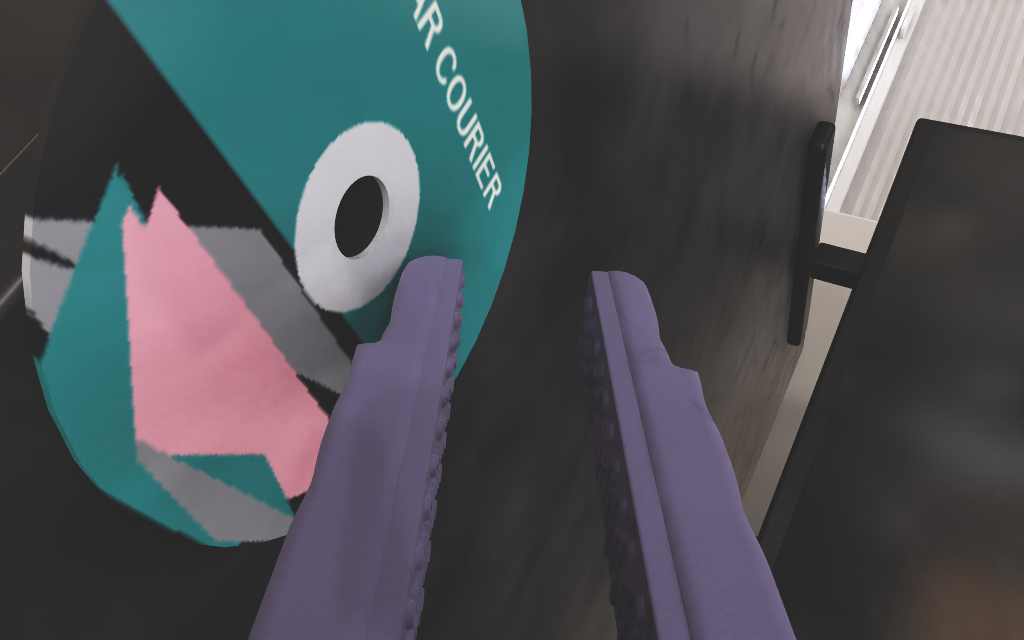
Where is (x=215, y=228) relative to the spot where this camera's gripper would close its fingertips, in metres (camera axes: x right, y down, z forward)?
(-0.044, -0.009, -0.051)

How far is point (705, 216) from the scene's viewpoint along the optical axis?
1.178 ft

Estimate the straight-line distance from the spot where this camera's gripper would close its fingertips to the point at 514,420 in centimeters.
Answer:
7.8

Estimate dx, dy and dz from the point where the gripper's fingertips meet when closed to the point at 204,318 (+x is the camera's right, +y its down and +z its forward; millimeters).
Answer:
(-46, 3, -47)

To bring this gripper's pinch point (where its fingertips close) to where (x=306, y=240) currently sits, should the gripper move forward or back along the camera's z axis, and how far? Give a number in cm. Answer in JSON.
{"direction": "back", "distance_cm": 3.3}

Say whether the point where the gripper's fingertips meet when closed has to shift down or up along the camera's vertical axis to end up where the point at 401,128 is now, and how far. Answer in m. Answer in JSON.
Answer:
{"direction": "up", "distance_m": 0.030}

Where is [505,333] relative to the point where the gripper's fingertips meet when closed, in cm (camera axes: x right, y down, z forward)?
(-0.4, 0.7, 4.8)

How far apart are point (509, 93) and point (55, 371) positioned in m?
0.108

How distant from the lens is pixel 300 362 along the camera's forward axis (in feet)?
0.470

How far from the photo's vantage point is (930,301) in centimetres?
58.2

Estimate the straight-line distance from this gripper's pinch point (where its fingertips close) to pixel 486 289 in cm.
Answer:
2.9

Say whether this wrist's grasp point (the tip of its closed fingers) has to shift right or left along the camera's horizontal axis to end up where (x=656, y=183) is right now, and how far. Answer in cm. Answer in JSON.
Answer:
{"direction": "right", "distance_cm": 4.7}

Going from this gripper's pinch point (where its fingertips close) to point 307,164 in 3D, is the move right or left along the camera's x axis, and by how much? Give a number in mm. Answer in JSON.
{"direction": "left", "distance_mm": 34}

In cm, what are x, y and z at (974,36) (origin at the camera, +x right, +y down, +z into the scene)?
(76.5, -46.9, 139.6)

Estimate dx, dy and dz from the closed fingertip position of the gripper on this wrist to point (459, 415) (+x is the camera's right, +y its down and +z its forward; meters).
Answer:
(-0.015, 0.027, 0.039)

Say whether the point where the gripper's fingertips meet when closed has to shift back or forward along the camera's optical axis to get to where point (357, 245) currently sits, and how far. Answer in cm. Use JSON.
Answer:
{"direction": "back", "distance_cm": 1.8}

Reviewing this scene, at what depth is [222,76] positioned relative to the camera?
11.1 cm

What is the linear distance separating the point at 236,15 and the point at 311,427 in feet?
0.237

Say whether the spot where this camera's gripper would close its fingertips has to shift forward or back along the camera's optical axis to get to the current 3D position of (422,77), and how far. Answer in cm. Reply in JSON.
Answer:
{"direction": "back", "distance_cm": 1.9}

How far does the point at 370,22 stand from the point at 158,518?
8.2 centimetres
